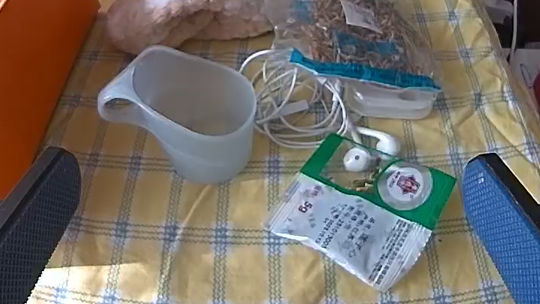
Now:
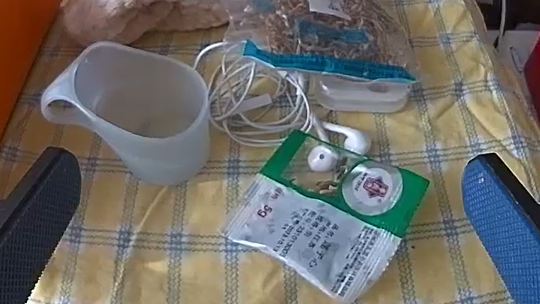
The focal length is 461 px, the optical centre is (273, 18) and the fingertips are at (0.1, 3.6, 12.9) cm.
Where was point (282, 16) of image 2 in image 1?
[321, 27]
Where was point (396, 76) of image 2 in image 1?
[423, 85]
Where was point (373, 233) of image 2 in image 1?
[406, 226]
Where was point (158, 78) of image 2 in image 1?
[209, 82]
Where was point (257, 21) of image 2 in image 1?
[298, 31]
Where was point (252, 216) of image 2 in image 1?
[293, 212]
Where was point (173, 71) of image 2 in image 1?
[222, 76]
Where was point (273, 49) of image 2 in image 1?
[315, 57]
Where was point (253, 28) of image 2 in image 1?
[295, 37]
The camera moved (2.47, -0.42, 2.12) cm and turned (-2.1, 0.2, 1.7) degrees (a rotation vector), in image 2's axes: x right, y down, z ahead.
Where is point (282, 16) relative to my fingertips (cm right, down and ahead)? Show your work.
Match in image 1: (321, 27)
Lens distortion: small
Corrected for the turn = (321, 27) rotated by (2.1, -0.2, -1.7) degrees = (319, 9)
Disparity in x = 319 - 282 = 37 px
Pixels from centre = 319 - 273 = 46 px
Depth = (focal length * move right - pixels from centre * move ahead) / disparity = (461 * 2.47 - 46 * 2.12) / 37 = (1138.67 - 97.52) / 37 = 1041.15 / 37 = 28.1 cm
Right of the camera = (x - centre x) * depth / focal length = (282 - 273) * 28.1 / 461 = 0.5 cm
Down from the camera = (y - centre y) * depth / focal length = (16 - 18) * 28.1 / 461 = -0.1 cm
From the fingertips = (right, down, depth) - fingertips = (0.5, -0.1, 28.1) - (0.1, 3.6, 12.9) = (0.4, -3.7, 15.2) cm
Would closing now pinch that exact spot? no
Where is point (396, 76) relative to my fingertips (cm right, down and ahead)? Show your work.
Match in image 1: (423, 85)
Lens distortion: too large to triangulate
Depth by eye: about 26.0 cm
Right of the camera: about 7.2 cm
Down from the camera: about 3.3 cm
From the fingertips = (right, down, depth) - fingertips = (7.2, 3.3, 26.0) - (0.1, 3.6, 12.9) = (7.1, -0.3, 13.1) cm
Would closing now pinch that exact spot? no
